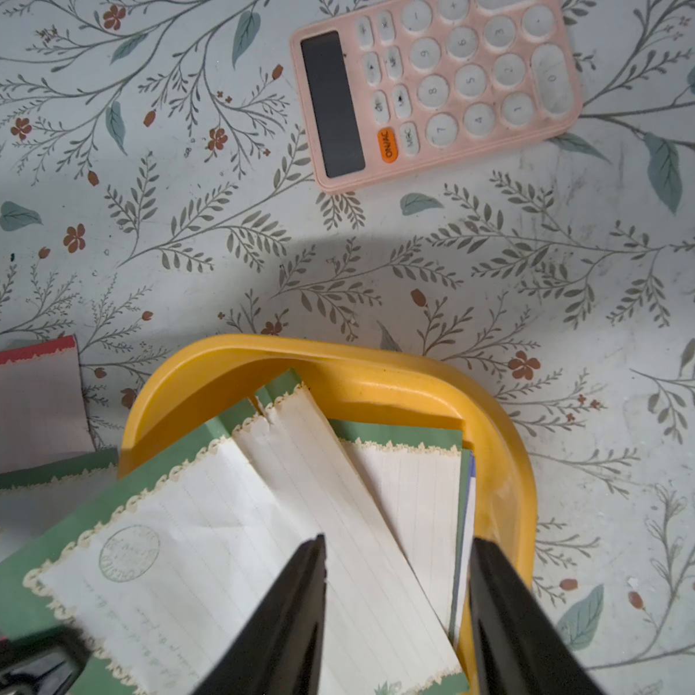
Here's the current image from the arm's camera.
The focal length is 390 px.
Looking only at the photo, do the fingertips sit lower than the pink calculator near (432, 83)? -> yes
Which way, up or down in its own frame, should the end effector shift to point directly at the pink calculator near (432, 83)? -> up
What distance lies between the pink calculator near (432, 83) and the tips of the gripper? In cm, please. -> 20
